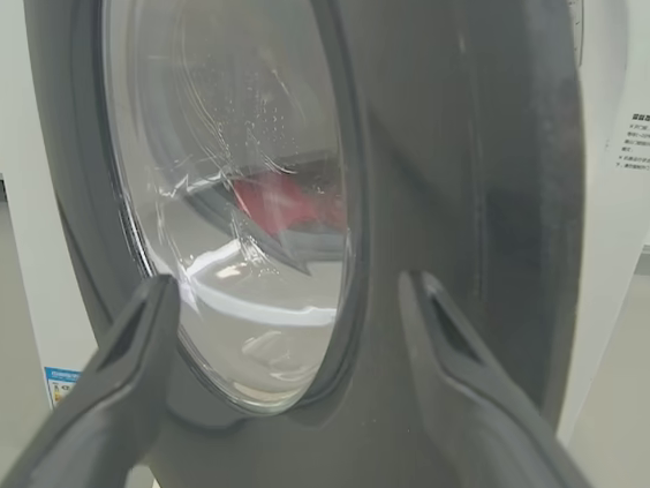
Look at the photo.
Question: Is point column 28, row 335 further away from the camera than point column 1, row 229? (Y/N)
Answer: N

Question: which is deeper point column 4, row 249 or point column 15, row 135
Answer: point column 4, row 249

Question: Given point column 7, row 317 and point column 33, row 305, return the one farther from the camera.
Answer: point column 7, row 317

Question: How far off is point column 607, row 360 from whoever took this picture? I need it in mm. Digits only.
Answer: 943

